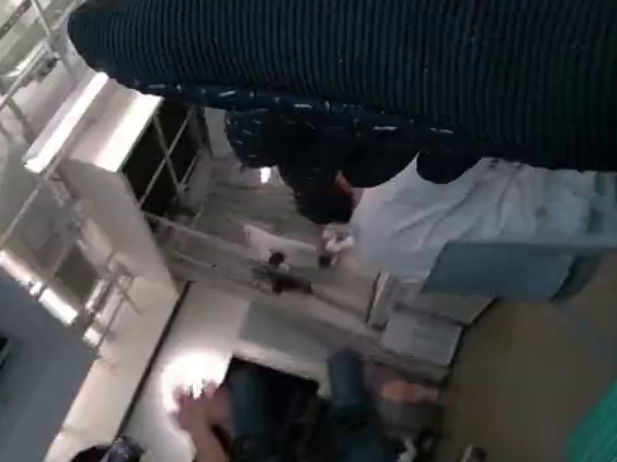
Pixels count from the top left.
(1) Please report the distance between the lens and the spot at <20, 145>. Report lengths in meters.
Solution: 2.700 m
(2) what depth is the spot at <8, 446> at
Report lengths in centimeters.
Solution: 302.8 cm
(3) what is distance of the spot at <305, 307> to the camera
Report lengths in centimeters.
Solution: 446.1 cm
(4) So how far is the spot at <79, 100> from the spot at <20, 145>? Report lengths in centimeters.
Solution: 38.4 cm
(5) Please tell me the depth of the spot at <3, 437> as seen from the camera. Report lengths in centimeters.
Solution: 305.2 cm
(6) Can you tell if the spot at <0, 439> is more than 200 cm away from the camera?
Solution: yep
